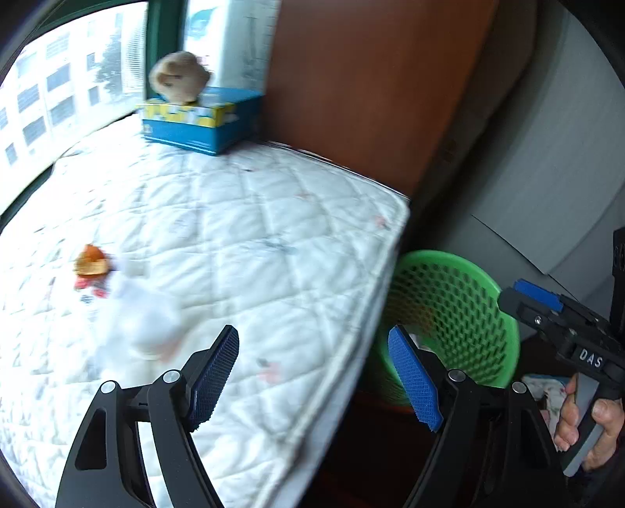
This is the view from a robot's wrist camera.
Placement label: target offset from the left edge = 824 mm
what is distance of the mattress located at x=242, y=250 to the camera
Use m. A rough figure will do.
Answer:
0.24 meters.
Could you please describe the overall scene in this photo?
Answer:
A pale quilted pad lies beside a window, with a blue and yellow box near the far end and a few small items, including something orange-brown and something white, on its surface. A green perforated basket sits to the right of the pad, below a brown panel. Black gripper jaws reach in from the bottom, and a hand holds another black device at the right edge.
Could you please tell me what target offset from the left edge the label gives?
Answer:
The label gives a target offset of 824 mm from the left edge.
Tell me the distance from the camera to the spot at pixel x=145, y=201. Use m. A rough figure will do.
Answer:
0.26 meters.
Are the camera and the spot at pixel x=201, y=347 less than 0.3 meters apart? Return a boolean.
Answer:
True
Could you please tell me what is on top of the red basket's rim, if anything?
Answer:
The basket is actually green, not red, and nothing is resting on its rim.
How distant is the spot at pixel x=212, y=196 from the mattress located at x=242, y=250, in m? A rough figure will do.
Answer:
0.10 meters.
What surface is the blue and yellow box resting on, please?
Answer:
A pale quilted pad
